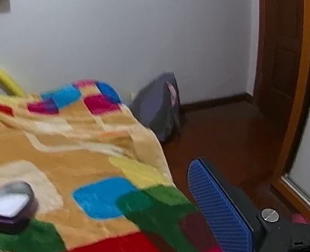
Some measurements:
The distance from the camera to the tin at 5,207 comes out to thirty-four centimetres.
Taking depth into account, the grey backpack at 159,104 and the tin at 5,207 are one hundred thirty-one centimetres apart.
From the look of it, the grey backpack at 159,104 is one hundred fifty-nine centimetres from the camera.
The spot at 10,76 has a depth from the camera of one hundred forty-one centimetres.
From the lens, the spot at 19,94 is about one hundred forty-four centimetres away.
